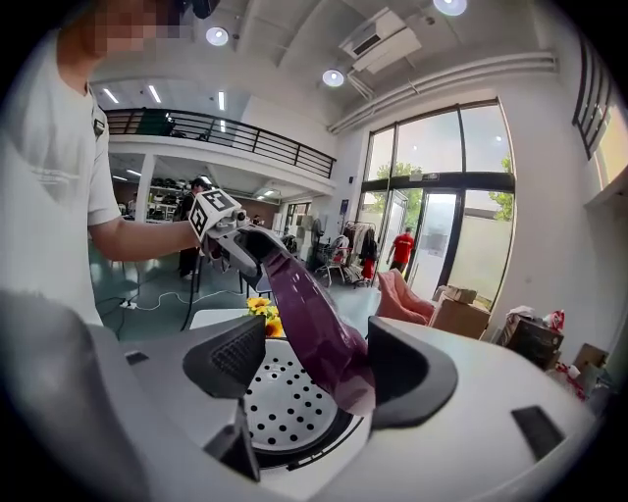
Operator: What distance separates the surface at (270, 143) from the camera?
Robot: Around 3.739 m.
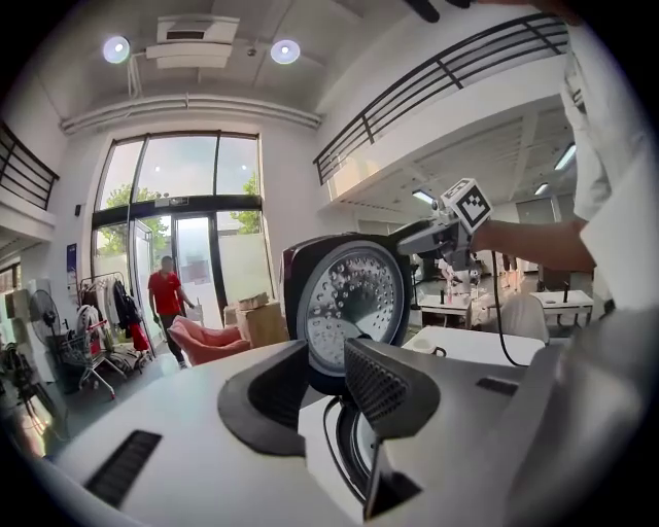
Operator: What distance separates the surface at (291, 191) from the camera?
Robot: Around 3.157 m.
